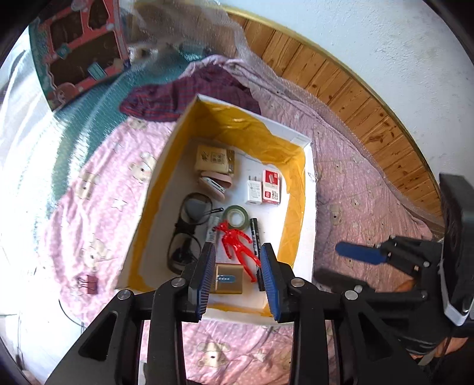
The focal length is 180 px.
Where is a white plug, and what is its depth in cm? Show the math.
Pixel: (254, 192)
Edge pixels: (253, 204), (254, 180)
Apparent size = sqrt((254 - 253)**2 + (204 - 180)**2) = 24 px
Actual size ~ 4.8 cm
Distance = focal length * actual size / apparent size = 180 * 4.8 / 24 = 36.0 cm
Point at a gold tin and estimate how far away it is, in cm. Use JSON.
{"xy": [228, 281], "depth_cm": 24.8}
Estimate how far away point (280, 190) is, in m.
0.388
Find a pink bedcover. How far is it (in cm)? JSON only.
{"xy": [355, 192], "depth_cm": 49.4}
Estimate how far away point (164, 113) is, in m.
0.361
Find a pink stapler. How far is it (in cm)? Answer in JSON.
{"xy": [215, 184], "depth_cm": 33.1}
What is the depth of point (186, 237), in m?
0.294
